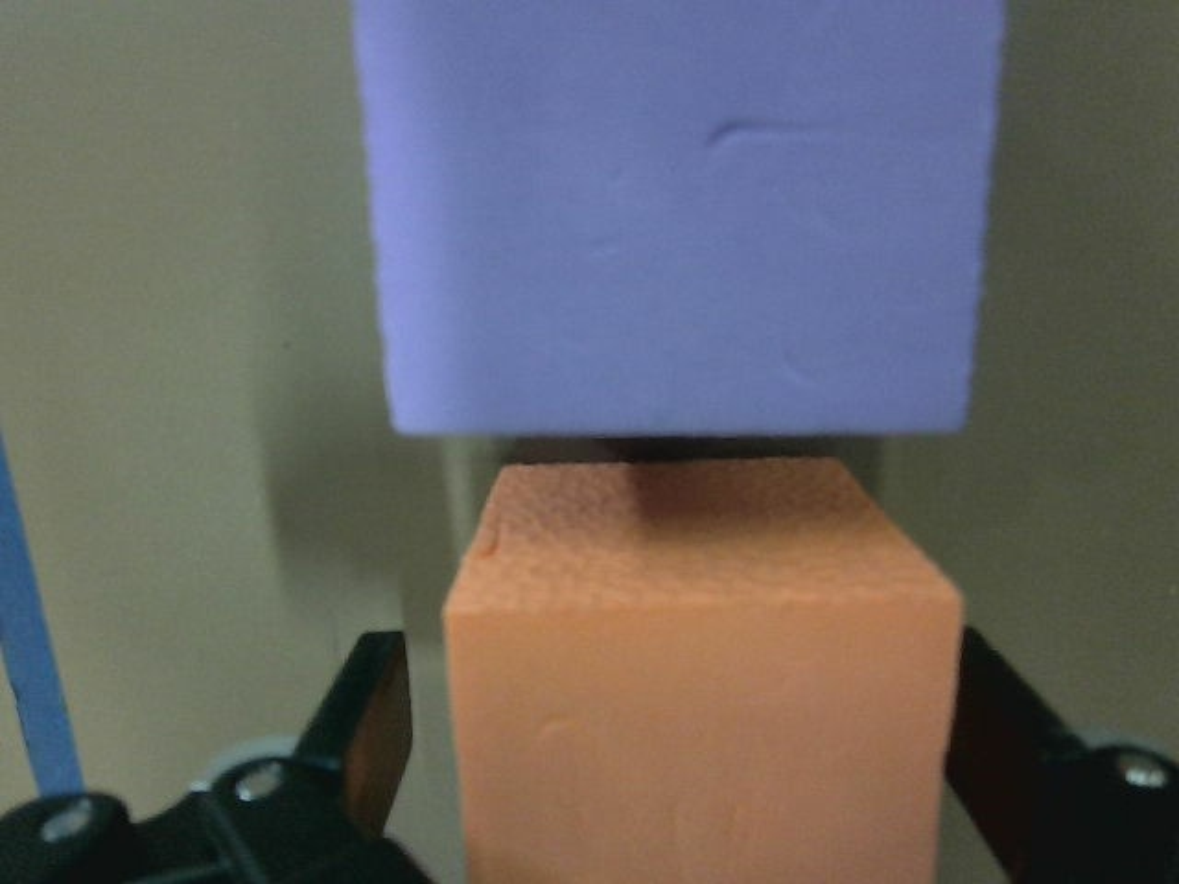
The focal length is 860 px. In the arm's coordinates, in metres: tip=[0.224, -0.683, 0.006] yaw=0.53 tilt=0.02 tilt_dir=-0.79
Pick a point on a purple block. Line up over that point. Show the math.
Purple block: at (686, 216)
Going straight down, the gripper lands at: (666, 648)
Error right in the picture ~ -0.001 m
Error up in the picture ~ 0.076 m
Picture right, in the arm's axes = (cos(yaw), sin(yaw)) = (cos(0.53), sin(0.53)) = (0.863, 0.506)
Picture up, in the arm's axes = (-sin(yaw), cos(yaw)) = (-0.506, 0.863)
Move = error right * picture right + error up * picture up = -0.001 * (0.863, 0.506) + 0.076 * (-0.506, 0.863) = (-0.039, 0.065) m
New position = tip + move = (0.224, -0.683) + (-0.039, 0.065) = (0.185, -0.618) m
Length of the move = sqrt((-0.039)**2 + 0.065**2) = 0.076 m
Lined up already (within 0.02 m)? 0.076 >= 0.02, so no
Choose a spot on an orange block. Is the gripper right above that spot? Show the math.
Orange block: at (702, 652)
Going straight down, the gripper lands at: (666, 648)
Error right in the picture ~ 0.002 m
Error up in the picture ~ 0.025 m
Picture right, in the arm's axes = (cos(yaw), sin(yaw)) = (cos(0.53), sin(0.53)) = (0.863, 0.506)
Picture up, in the arm's axes = (-sin(yaw), cos(yaw)) = (-0.506, 0.863)
Move = error right * picture right + error up * picture up = 0.002 * (0.863, 0.506) + 0.025 * (-0.506, 0.863) = (-0.011, 0.023) m
New position = tip + move = (0.224, -0.683) + (-0.011, 0.023) = (0.213, -0.660) m
Length of the move = sqrt((-0.011)**2 + 0.023**2) = 0.025 m
Lined up (within 0.02 m)? 0.025 >= 0.02, so no
